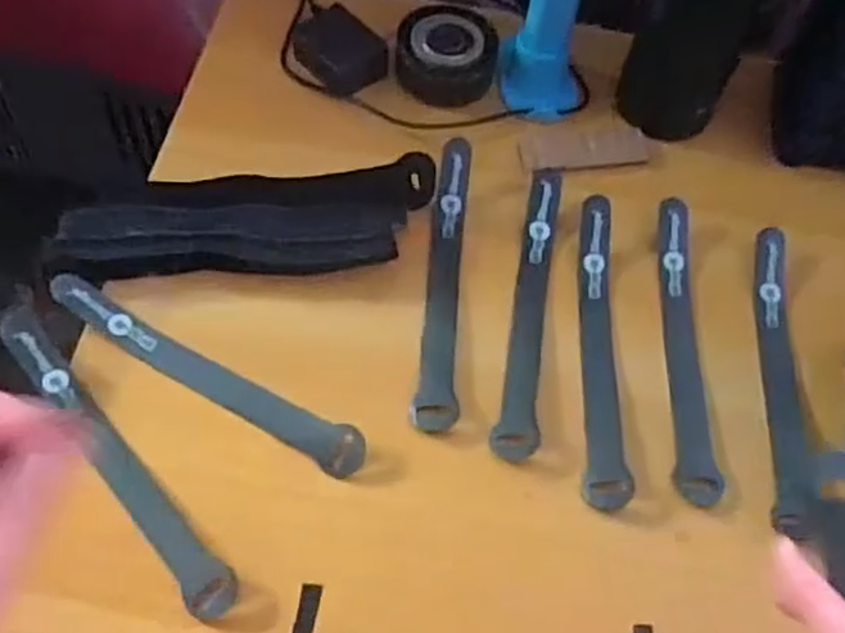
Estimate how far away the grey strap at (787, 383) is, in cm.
46.4
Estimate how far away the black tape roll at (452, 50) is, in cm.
58.3
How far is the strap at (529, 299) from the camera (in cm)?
48.8
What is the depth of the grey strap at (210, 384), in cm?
45.3
